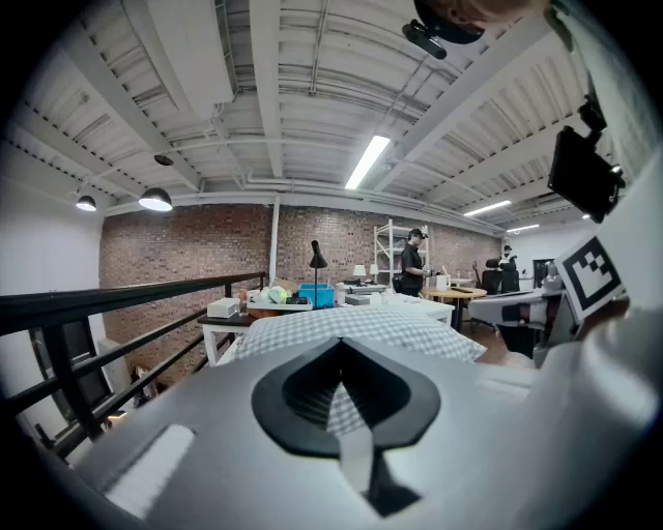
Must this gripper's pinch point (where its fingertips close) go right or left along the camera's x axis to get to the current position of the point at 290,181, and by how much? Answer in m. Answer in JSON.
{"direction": "left", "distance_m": 0.810}

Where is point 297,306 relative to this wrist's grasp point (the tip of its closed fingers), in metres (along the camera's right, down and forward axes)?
(-0.225, 0.209, 0.759)

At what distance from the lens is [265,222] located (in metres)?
2.98

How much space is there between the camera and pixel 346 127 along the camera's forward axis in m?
1.77

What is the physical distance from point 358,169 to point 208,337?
2.32m

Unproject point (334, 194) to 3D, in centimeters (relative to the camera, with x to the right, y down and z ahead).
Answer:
(-3.0, -135.5, 299.5)

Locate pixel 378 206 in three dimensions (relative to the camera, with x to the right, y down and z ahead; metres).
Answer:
(1.006, -1.291, 3.487)

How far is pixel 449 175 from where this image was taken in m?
2.61

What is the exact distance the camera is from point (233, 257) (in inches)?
109.86

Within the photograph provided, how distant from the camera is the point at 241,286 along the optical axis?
9.174 feet

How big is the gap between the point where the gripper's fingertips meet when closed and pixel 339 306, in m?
1.19

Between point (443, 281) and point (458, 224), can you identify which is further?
point (458, 224)

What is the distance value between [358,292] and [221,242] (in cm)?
283.1

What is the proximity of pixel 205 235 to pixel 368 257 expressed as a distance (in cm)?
349.8

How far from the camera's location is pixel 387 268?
3.41 metres

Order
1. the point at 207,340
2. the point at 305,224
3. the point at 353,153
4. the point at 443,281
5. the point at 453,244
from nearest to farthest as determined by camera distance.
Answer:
the point at 207,340, the point at 443,281, the point at 353,153, the point at 305,224, the point at 453,244

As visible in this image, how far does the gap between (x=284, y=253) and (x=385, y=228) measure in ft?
6.82

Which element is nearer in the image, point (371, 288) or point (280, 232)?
point (371, 288)

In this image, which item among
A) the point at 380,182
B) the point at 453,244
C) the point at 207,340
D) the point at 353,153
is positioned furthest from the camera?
the point at 453,244

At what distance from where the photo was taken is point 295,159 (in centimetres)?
245.6

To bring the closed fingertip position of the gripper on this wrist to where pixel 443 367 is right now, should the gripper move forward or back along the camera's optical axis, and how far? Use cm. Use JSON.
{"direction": "back", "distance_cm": 5.5}

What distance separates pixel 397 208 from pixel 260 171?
10.383 feet

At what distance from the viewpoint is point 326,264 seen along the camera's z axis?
115.1 centimetres

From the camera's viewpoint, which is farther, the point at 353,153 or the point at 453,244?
the point at 453,244

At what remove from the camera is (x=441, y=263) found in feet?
12.58

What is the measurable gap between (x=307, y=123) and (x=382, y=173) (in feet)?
5.07

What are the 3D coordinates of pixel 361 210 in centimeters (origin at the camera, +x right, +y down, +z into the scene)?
(56.9, -114.3, 339.0)
